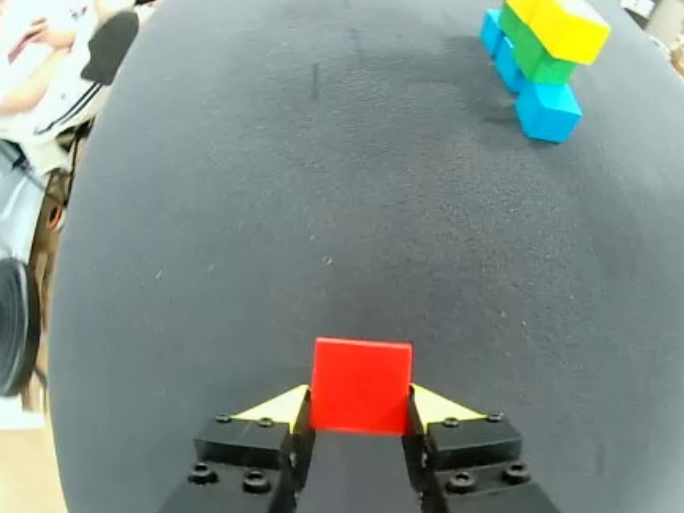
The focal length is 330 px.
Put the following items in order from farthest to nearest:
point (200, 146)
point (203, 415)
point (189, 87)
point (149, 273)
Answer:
point (189, 87), point (200, 146), point (149, 273), point (203, 415)

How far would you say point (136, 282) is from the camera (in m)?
0.162

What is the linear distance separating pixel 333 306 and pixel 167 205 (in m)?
0.115

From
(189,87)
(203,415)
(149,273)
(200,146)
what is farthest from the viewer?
(189,87)

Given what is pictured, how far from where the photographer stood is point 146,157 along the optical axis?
0.621 feet

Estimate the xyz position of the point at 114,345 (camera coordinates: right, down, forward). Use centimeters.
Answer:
(-12.8, 4.9, 15.1)

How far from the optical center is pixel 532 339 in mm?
143

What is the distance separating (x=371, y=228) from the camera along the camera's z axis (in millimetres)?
165

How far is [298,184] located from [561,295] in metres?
0.154

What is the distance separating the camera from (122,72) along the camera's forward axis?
0.748 ft

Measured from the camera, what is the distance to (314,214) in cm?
16.9

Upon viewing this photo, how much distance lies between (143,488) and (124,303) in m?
0.106

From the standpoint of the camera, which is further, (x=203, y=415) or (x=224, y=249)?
(x=224, y=249)

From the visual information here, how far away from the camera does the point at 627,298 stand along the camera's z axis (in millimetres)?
145

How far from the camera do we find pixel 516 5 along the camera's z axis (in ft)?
0.451

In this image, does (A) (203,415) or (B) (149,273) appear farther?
(B) (149,273)

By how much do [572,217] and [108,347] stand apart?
0.280 meters

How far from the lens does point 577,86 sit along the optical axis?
0.657 feet

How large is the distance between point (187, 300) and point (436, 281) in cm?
12.5

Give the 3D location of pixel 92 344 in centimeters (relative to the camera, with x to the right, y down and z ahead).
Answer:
(-14.7, 5.0, 15.1)

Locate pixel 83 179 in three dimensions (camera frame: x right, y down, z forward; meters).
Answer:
(-0.194, -0.058, 0.189)

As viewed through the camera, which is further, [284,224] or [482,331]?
[284,224]

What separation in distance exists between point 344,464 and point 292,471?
0.229 feet
